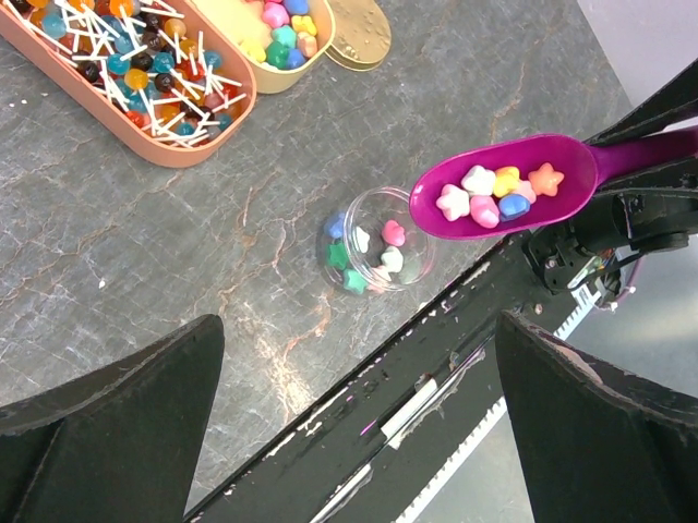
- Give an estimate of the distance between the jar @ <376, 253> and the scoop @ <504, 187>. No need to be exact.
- 0.14 m.
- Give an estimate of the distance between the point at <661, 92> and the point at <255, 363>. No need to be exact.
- 0.31 m.
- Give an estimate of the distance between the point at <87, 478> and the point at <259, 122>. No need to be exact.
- 0.36 m.
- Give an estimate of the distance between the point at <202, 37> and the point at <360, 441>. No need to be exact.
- 0.34 m.
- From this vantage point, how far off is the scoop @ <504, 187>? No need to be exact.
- 0.31 m.
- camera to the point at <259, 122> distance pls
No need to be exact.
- 0.40 m.
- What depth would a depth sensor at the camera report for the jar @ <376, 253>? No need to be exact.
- 0.43 m.
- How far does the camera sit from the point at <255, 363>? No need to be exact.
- 0.36 m.
